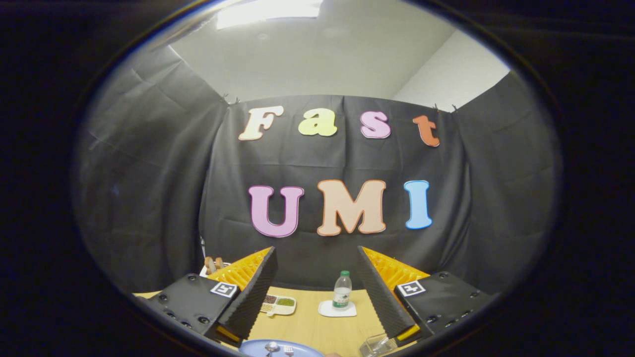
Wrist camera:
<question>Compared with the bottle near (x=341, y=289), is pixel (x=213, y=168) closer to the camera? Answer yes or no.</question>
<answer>no</answer>
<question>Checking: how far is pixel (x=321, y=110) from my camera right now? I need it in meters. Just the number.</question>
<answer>0.953</answer>
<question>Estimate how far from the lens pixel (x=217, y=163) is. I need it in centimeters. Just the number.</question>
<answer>84.4</answer>
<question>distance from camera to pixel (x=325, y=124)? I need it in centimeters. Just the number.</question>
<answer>91.9</answer>
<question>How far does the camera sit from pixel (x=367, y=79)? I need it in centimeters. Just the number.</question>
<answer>205.5</answer>
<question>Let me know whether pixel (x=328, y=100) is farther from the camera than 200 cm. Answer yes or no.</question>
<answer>no</answer>
